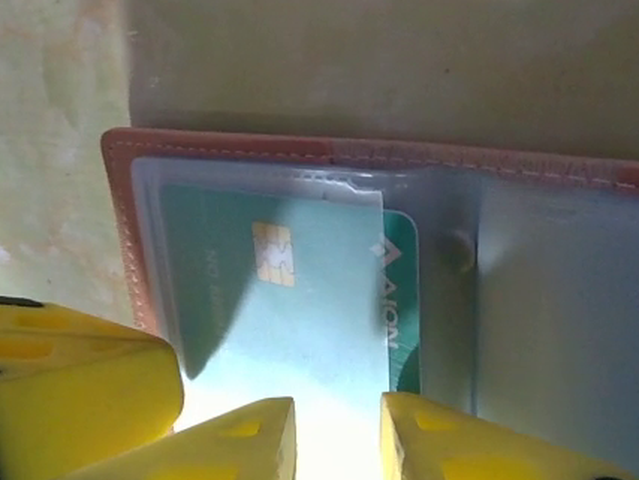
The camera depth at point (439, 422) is 0.081 metres.
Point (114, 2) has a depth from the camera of 0.117 metres.
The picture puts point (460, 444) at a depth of 0.074 metres.
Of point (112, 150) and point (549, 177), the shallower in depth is point (549, 177).
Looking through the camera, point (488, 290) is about 0.084 metres away.
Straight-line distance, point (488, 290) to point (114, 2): 0.094 metres.
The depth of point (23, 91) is 0.147 metres.
